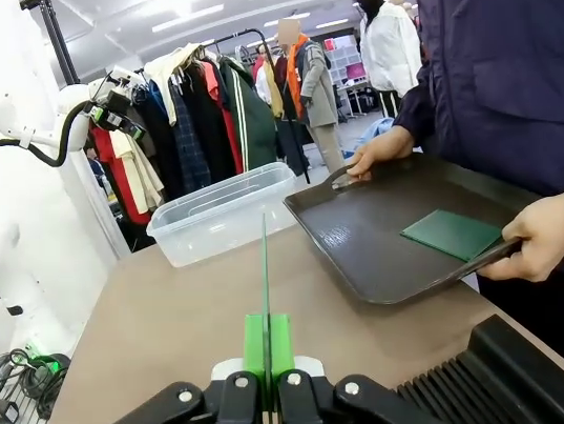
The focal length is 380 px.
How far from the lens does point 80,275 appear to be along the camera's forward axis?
185.6 cm

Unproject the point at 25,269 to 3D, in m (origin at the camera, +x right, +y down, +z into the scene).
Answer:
(-0.644, 0.139, 0.793)

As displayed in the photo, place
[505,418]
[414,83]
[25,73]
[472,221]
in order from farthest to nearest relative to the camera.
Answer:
[414,83], [25,73], [472,221], [505,418]

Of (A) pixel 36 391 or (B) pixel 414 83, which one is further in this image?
(B) pixel 414 83

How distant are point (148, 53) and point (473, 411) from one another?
274.11 inches

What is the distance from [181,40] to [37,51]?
4.72 metres

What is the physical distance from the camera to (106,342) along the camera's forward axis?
22.52 inches

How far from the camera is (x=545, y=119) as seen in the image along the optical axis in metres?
0.35

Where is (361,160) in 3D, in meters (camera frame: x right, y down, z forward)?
(0.150, -0.097, 0.699)

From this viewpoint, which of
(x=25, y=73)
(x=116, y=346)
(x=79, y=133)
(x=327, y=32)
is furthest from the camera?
(x=327, y=32)

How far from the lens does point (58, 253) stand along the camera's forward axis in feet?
5.87

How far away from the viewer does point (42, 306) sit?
0.80 m

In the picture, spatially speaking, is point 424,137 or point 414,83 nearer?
point 424,137

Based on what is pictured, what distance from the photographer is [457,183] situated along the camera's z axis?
0.56 meters

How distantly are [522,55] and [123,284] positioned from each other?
33.51 inches

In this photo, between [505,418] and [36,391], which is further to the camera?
[36,391]

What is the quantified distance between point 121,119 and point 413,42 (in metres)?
1.91

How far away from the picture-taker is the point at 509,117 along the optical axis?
408mm

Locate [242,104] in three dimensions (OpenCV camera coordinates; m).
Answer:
(-0.192, -0.529, 1.811)

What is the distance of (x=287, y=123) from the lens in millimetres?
3544

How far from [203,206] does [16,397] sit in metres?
0.67

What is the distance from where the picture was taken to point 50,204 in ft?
5.66

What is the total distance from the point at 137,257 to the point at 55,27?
177.9 cm
